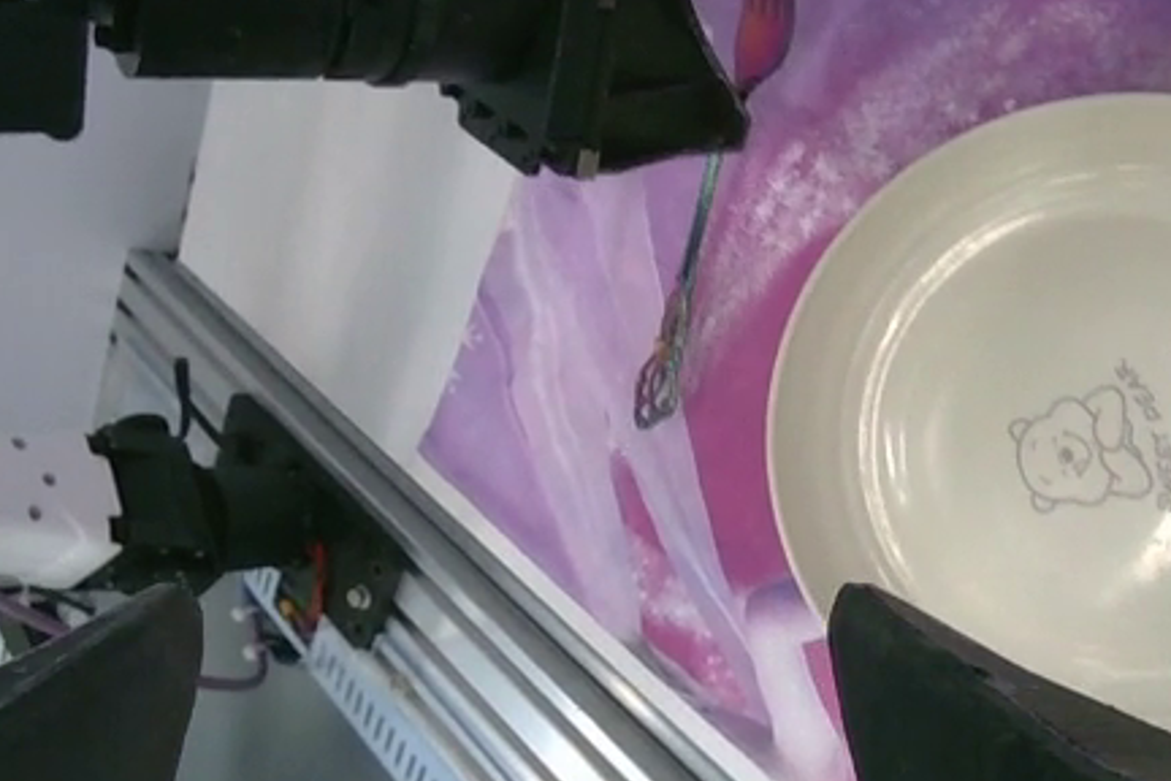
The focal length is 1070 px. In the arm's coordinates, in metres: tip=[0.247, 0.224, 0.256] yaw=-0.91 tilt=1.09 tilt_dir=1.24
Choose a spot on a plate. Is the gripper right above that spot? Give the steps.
Plate: pixel (1091, 394)
Where the gripper would land: (1093, 512)
Offset right in the image ~ -0.001 m
Offset up in the image ~ 0.035 m
Image right, in the arm's axes = (cos(yaw), sin(yaw)) = (cos(-0.91), sin(-0.91)) = (0.614, -0.790)
Image up, in the arm's axes = (-sin(yaw), cos(yaw)) = (0.790, 0.614)
Move = offset right * image right + offset up * image up = -0.001 * (0.614, -0.790) + 0.035 * (0.790, 0.614) = (0.027, 0.022) m
Goal = tip + move = (0.247, 0.224) + (0.027, 0.022) = (0.274, 0.246) m
Length of the move = sqrt(0.027**2 + 0.022**2) = 0.035 m
Lined up (within 0.02 m)? 0.035 >= 0.02, so no
